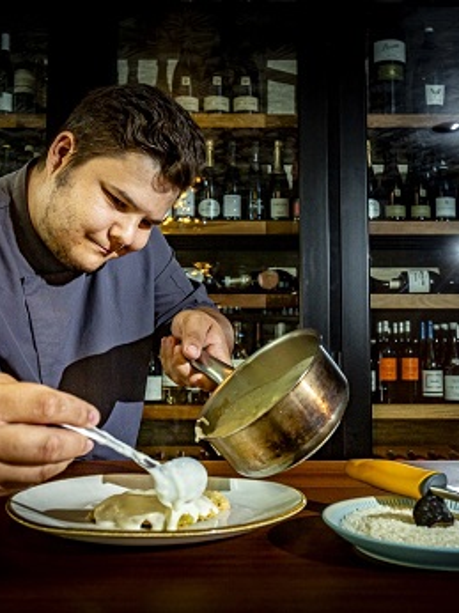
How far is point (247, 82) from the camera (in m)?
2.807
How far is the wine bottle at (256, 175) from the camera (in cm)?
291.4
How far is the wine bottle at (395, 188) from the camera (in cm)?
292.8
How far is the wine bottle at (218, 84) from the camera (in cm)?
276.8
